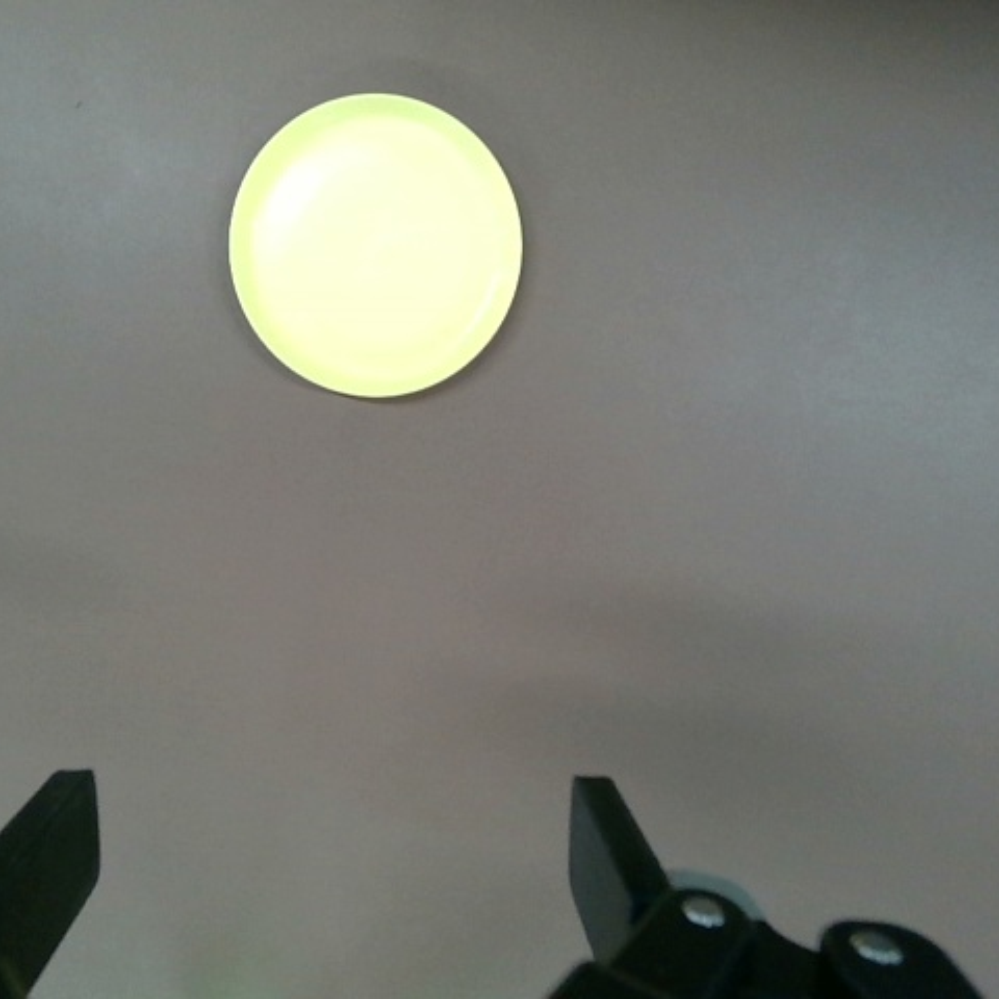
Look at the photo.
[request] Could you estimate how far the yellow plate is from the camera? A rough figure will do.
[reply] 52 cm from the camera.
[request] Measure the width of the yellow plate from the image. A rough figure will do.
[reply] Roughly 19 cm.
